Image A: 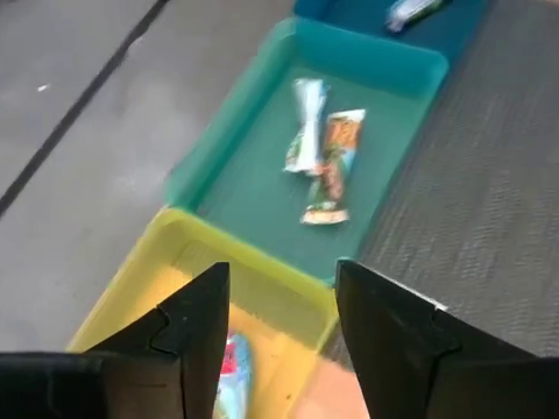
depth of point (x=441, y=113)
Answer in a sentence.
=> Measured from the camera, point (x=441, y=113) is 0.43 m away.
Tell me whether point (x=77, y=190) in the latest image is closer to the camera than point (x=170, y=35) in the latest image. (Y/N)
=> Y
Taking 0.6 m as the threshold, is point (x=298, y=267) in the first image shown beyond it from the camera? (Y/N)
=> N
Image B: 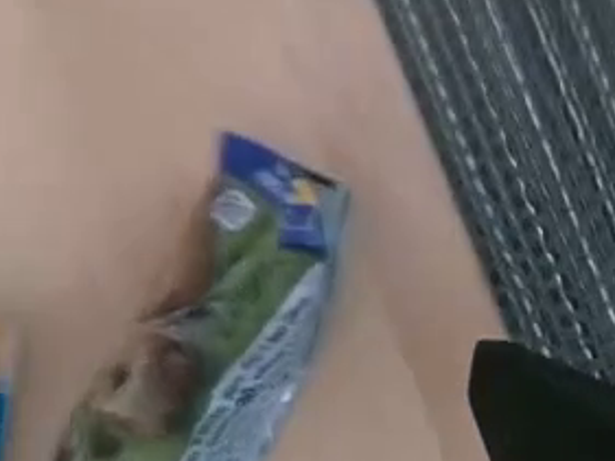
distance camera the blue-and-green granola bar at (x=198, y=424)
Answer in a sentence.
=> The blue-and-green granola bar at (x=198, y=424) sits 0.14 m from the camera.
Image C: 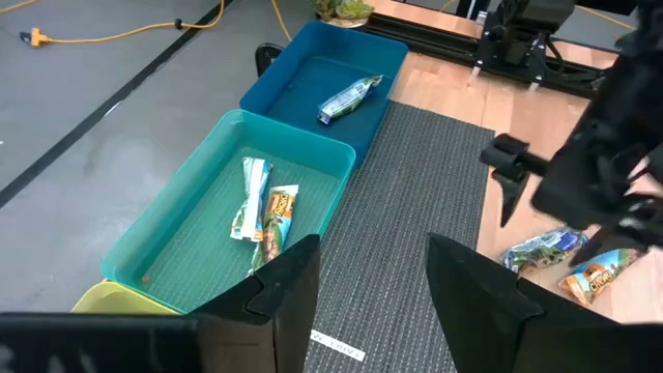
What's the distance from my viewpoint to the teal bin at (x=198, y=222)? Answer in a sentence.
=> From where the picture was taken, the teal bin at (x=198, y=222) is about 0.43 m away.
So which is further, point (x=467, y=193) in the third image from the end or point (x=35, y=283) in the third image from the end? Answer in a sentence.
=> Comparing point (x=35, y=283) in the third image from the end and point (x=467, y=193) in the third image from the end, the more distant object is point (x=35, y=283) in the third image from the end.
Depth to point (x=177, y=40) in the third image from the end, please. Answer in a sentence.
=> Point (x=177, y=40) in the third image from the end sits 1.72 m from the camera.
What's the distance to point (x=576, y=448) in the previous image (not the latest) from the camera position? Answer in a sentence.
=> Along the camera's viewing axis, point (x=576, y=448) in the previous image (not the latest) is 0.09 m out.
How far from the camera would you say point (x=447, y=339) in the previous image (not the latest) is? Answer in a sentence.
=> Point (x=447, y=339) in the previous image (not the latest) appears at a camera distance of 0.16 m.
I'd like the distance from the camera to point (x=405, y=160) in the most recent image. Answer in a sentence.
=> Point (x=405, y=160) in the most recent image appears at a camera distance of 0.51 m.
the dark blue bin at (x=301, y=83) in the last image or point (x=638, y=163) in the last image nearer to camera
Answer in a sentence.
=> Comparing the dark blue bin at (x=301, y=83) in the last image with point (x=638, y=163) in the last image, the nearer to the camera is point (x=638, y=163) in the last image.
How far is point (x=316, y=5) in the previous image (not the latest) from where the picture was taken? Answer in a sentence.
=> By my estimate, point (x=316, y=5) in the previous image (not the latest) is 0.15 m from the camera.
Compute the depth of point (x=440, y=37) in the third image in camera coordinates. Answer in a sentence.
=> Measured from the camera, point (x=440, y=37) in the third image is 0.68 m away.
